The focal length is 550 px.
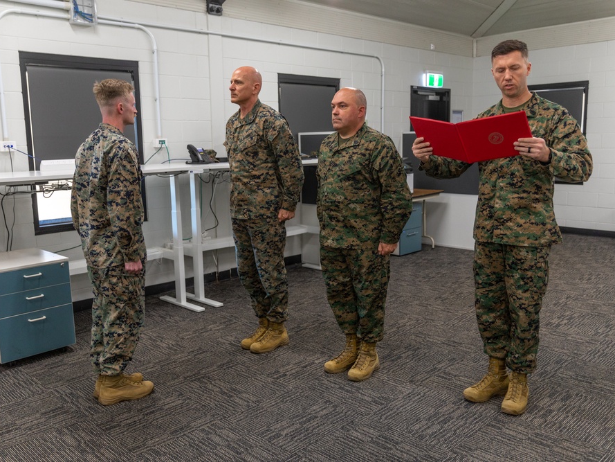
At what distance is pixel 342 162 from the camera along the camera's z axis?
2605 mm

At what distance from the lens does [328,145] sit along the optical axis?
107 inches

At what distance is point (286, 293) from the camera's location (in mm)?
3167

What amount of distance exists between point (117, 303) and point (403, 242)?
12.2ft

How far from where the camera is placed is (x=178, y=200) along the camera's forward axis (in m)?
4.02

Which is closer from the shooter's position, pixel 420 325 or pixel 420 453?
pixel 420 453

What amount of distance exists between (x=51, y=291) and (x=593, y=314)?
348 centimetres

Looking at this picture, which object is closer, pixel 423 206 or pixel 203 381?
pixel 203 381

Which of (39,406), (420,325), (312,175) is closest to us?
(39,406)

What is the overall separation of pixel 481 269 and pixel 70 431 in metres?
1.90

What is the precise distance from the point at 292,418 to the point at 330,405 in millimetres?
206

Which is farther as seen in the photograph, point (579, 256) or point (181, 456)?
point (579, 256)

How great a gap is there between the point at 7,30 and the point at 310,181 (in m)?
2.73

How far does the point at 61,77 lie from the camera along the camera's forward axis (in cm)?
389

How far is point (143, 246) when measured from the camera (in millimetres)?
2480

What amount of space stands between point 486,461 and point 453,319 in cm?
170

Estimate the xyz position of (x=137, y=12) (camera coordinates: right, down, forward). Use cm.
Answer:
(-130, -166, 421)

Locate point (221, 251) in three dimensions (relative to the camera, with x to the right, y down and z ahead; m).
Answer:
(-0.77, 0.18, 4.94)

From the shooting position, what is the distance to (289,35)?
5327 millimetres

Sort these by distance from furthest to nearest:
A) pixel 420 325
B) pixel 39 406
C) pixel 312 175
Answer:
pixel 312 175, pixel 420 325, pixel 39 406

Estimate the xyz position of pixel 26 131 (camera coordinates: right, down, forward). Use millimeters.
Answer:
(-1919, -680, 3762)

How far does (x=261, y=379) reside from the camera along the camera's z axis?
284 centimetres

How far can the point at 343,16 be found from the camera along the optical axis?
5839 millimetres
